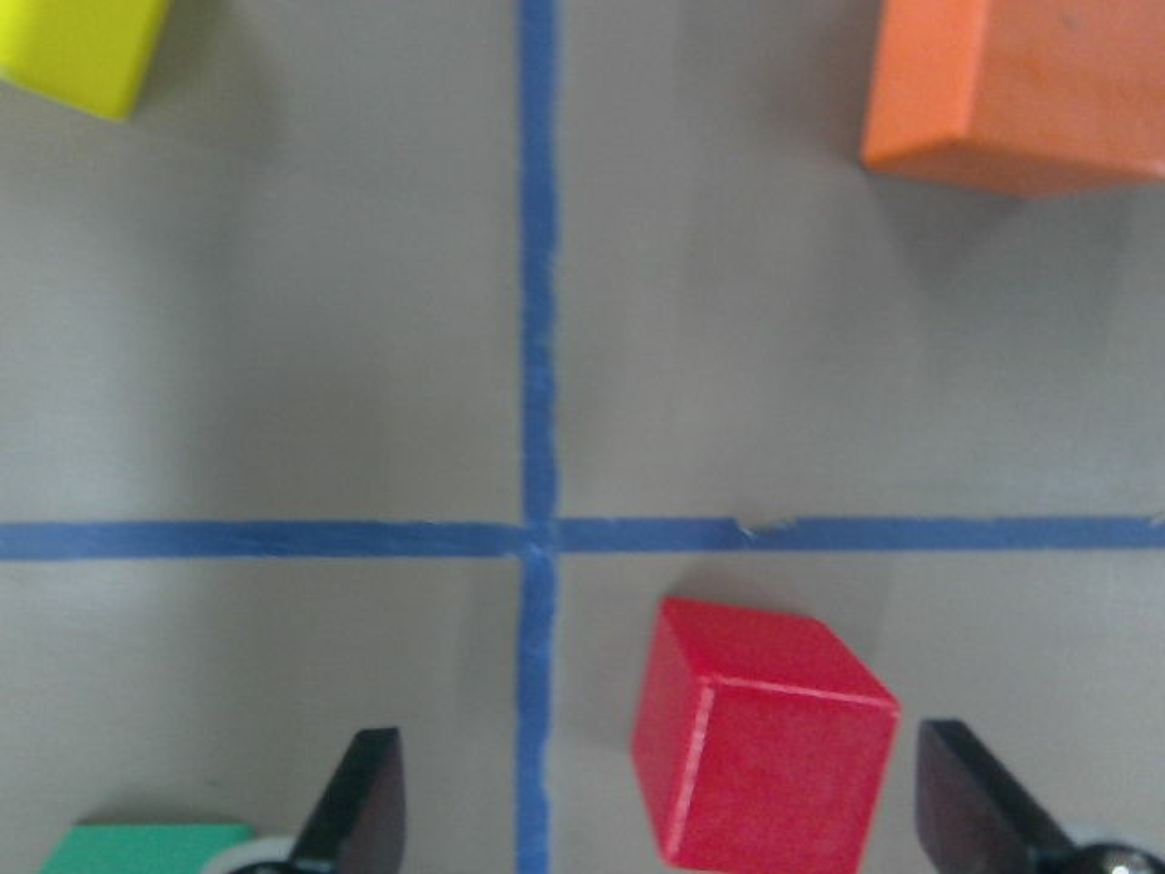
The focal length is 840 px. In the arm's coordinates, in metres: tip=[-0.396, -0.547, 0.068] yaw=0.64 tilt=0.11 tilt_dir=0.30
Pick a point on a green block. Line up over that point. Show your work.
Green block: pixel (91, 847)
Spot straight below the gripper: (605, 608)
Error right in the picture: about -0.138 m
Error up in the picture: about -0.054 m
Picture right, in the arm's axes = (cos(yaw), sin(yaw)) = (cos(0.64), sin(0.64)) = (0.802, 0.597)
Picture up, in the arm's axes = (-sin(yaw), cos(yaw)) = (-0.597, 0.802)
Move = error right * picture right + error up * picture up = -0.138 * (0.802, 0.597) + (-0.054) * (-0.597, 0.802) = (-0.078, -0.126) m
New position = tip + move = (-0.396, -0.547) + (-0.078, -0.126) = (-0.474, -0.673) m
Length of the move = sqrt((-0.078)^2 + (-0.126)^2) = 0.148 m
Lined up before moving (within 0.02 m)? 0.148 >= 0.02, so no
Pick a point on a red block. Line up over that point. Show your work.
Red block: pixel (767, 727)
Spot straight below the gripper: (605, 608)
Error right in the picture: about 0.031 m
Error up in the picture: about -0.013 m
Picture right, in the arm's axes = (cos(yaw), sin(yaw)) = (cos(0.64), sin(0.64)) = (0.802, 0.597)
Picture up, in the arm's axes = (-sin(yaw), cos(yaw)) = (-0.597, 0.802)
Move = error right * picture right + error up * picture up = 0.031 * (0.802, 0.597) + (-0.013) * (-0.597, 0.802) = (0.033, 0.008) m
New position = tip + move = (-0.396, -0.547) + (0.033, 0.008) = (-0.363, -0.539) m
Length of the move = sqrt(0.033^2 + 0.008^2) = 0.034 m
Lined up before moving (within 0.02 m)? 0.034 >= 0.02, so no
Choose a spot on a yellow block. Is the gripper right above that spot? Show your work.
Yellow block: pixel (82, 53)
Spot straight below the gripper: (605, 608)
Error right in the picture: about -0.107 m
Error up in the picture: about 0.136 m
Picture right, in the arm's axes = (cos(yaw), sin(yaw)) = (cos(0.64), sin(0.64)) = (0.802, 0.597)
Picture up, in the arm's axes = (-sin(yaw), cos(yaw)) = (-0.597, 0.802)
Move = error right * picture right + error up * picture up = -0.107 * (0.802, 0.597) + 0.136 * (-0.597, 0.802) = (-0.167, 0.045) m
New position = tip + move = (-0.396, -0.547) + (-0.167, 0.045) = (-0.563, -0.502) m
Length of the move = sqrt((-0.167)^2 + 0.045^2) = 0.173 m
Lined up (within 0.02 m)? 0.173 >= 0.02, so no
